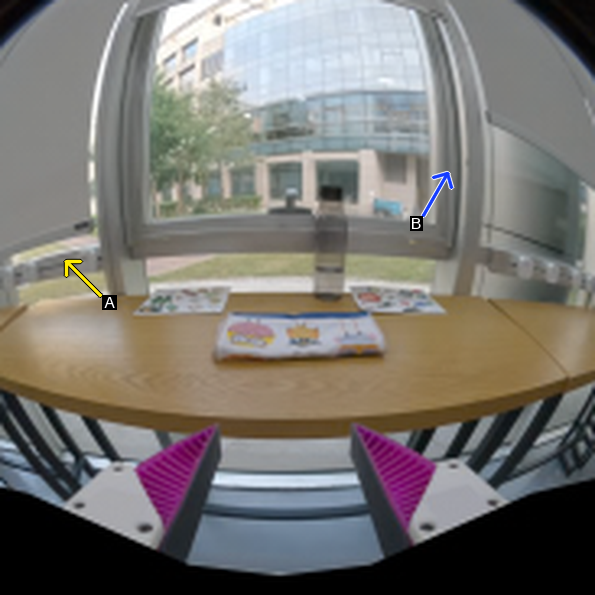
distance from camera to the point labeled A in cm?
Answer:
Around 64.4 cm.
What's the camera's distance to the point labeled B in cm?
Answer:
Depth: 64.2 cm.
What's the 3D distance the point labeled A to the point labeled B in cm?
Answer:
Approximately 112.5 cm.
